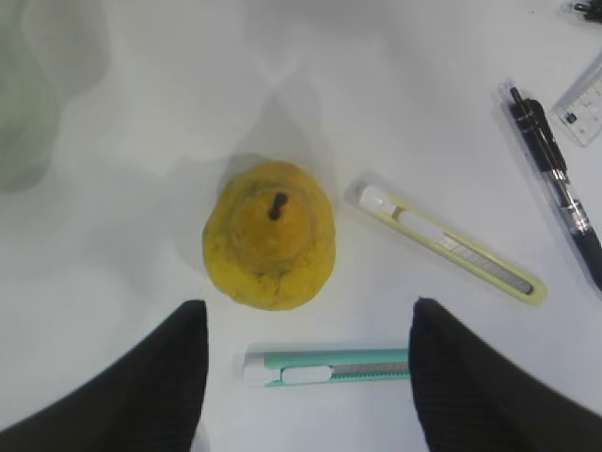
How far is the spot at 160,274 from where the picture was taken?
around 26.5 cm
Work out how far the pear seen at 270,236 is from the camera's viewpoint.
around 18.3 cm
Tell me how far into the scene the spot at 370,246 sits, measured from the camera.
around 27.1 cm
